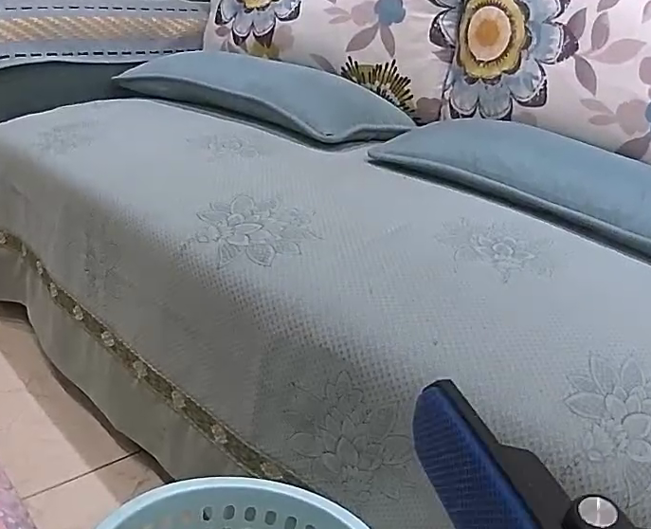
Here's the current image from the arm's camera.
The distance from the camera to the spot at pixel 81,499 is 29.5 inches.
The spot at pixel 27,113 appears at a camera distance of 43.8 inches.
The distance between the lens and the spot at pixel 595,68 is 33.0 inches.
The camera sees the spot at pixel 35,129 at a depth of 37.5 inches.
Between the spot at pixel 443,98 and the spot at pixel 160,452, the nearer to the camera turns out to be the spot at pixel 160,452.
